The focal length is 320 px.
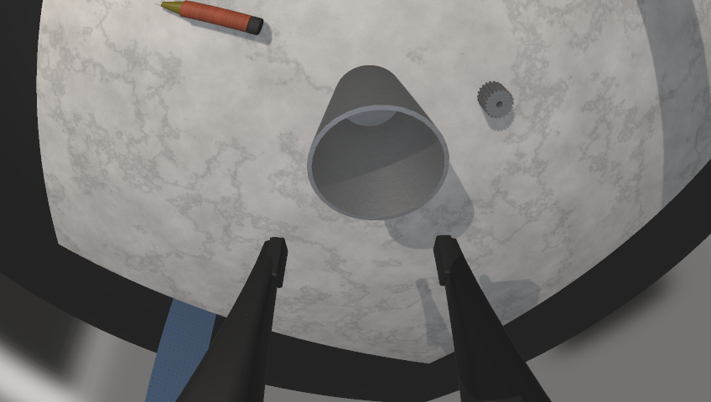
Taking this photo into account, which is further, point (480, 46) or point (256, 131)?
point (256, 131)

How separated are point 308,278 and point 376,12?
0.367 meters

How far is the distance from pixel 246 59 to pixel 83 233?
16.77 inches

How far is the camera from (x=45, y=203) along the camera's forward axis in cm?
153.7

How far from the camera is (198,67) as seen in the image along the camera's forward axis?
0.806ft

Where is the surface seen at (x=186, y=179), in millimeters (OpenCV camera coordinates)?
(-193, -24, 331)

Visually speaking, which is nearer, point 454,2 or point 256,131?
point 454,2

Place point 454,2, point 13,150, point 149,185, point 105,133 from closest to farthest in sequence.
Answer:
point 454,2 → point 105,133 → point 149,185 → point 13,150

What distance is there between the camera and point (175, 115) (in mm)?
276

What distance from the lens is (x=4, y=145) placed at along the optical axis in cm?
117.6

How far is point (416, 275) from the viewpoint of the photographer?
0.463m

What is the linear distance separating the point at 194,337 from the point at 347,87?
4.381ft

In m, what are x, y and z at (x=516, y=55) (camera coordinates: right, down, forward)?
(0.146, -0.131, 0.243)

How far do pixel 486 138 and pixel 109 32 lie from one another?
389mm

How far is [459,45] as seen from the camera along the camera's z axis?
0.241 metres

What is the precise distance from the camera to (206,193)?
34.7cm

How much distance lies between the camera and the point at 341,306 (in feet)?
1.715
